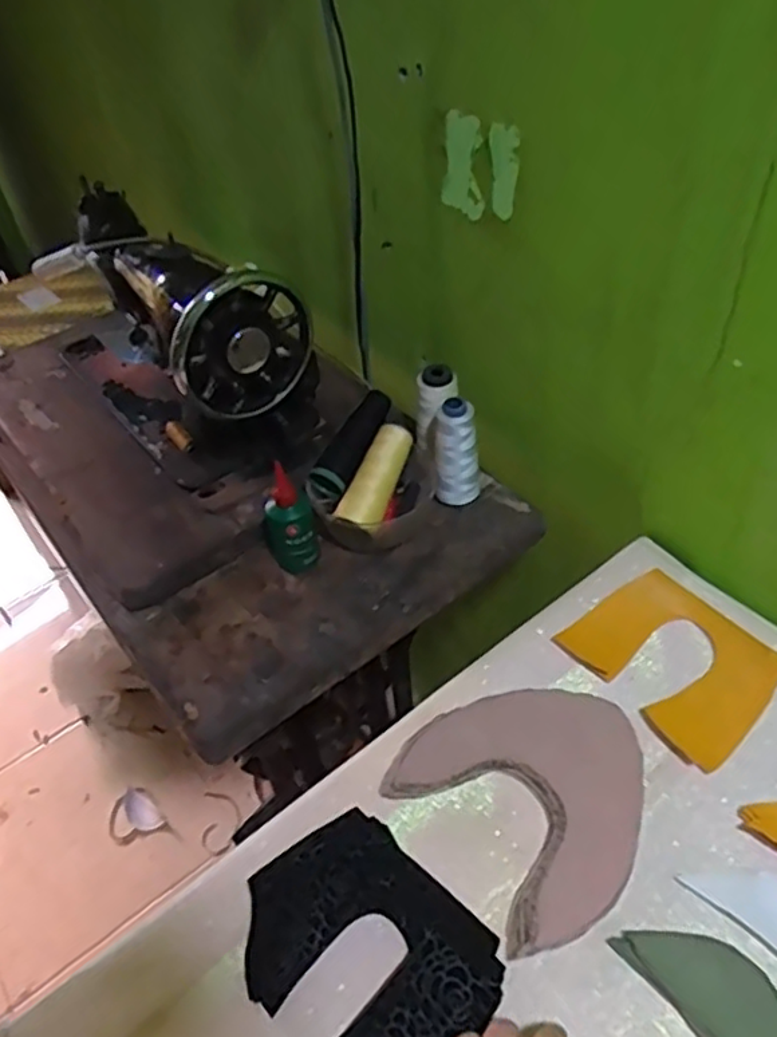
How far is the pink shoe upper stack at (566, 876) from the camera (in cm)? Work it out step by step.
Edges: (434, 717), (594, 924)
Physical size: about 18.6 cm
Size in the image = sqrt((594 - 434)^2 + (924 - 717)^2) = 262 px
Focal length: about 760 px
Distance = focal length * physical size / size in the image = 760 * 18.6 / 262 = 54.0 cm
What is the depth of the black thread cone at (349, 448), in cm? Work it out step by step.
Edges: (383, 393), (318, 499)
Physical size: about 12.1 cm
Size in the image = sqrt((383 - 318)^2 + (499 - 393)^2) = 124 px
Distance = focal length * physical size / size in the image = 760 * 12.1 / 124 = 74.2 cm
